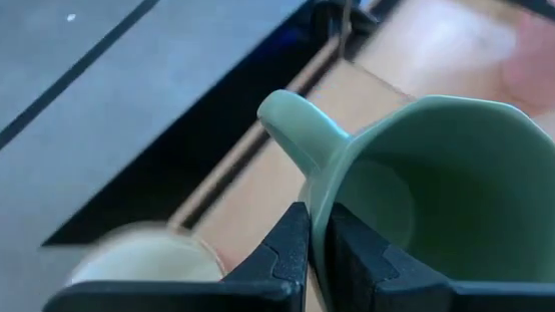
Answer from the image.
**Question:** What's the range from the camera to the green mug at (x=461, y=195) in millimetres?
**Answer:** 134 mm

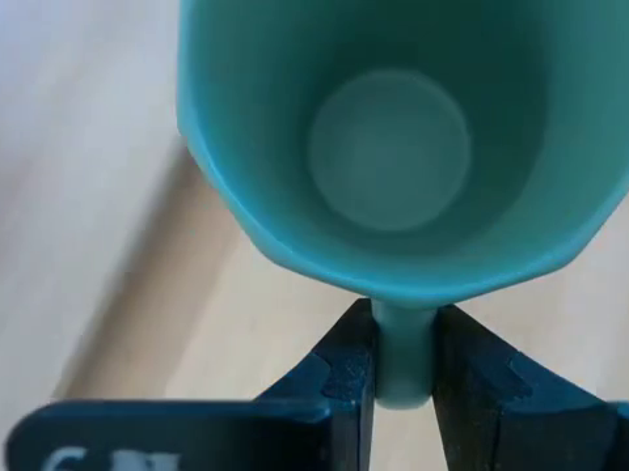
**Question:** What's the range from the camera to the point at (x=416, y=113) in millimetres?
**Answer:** 129 mm

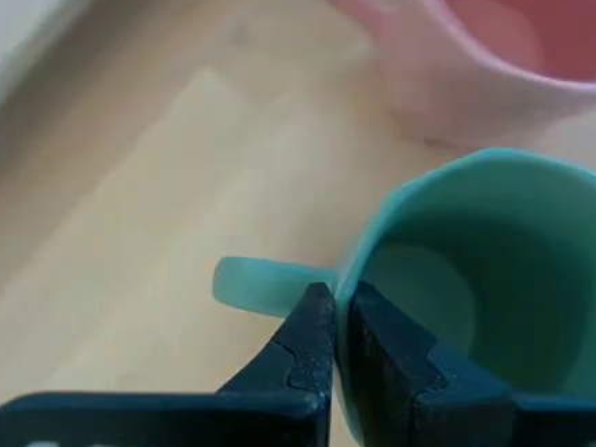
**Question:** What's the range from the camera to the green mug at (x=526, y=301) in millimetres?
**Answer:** 145 mm

